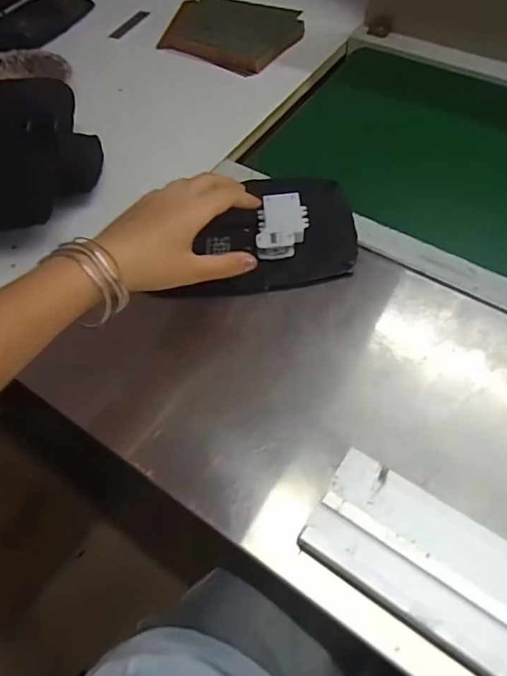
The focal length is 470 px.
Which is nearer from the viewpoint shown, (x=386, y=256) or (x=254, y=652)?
(x=254, y=652)

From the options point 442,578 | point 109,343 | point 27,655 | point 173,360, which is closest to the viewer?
point 442,578

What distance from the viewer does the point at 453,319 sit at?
43.3cm

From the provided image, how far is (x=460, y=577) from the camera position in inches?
11.85

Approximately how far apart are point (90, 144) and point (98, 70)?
16.5 centimetres

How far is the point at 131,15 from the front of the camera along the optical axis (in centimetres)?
80.3

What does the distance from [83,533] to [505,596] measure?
2.991 ft

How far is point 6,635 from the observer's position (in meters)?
0.852

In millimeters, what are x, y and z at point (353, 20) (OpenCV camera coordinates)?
(146, -464, 701)

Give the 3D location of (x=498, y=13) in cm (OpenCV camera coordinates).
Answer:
(59.2, -78.7, 116.4)

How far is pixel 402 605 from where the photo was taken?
11.48 inches

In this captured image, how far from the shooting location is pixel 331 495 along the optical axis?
328mm

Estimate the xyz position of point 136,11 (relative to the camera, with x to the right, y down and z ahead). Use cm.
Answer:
(-19.8, -55.5, 80.9)

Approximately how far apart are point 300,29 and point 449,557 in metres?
0.721

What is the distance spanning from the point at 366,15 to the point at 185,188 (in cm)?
51.2

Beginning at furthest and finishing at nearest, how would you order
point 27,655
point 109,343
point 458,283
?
point 27,655 → point 109,343 → point 458,283

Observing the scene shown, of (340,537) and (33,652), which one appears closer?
(340,537)

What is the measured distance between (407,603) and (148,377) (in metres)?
0.342

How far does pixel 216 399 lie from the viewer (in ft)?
1.878

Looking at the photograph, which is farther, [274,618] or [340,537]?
[274,618]

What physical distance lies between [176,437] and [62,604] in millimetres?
640

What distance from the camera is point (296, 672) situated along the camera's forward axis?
1.334 feet

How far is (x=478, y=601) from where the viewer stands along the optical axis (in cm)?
29.3
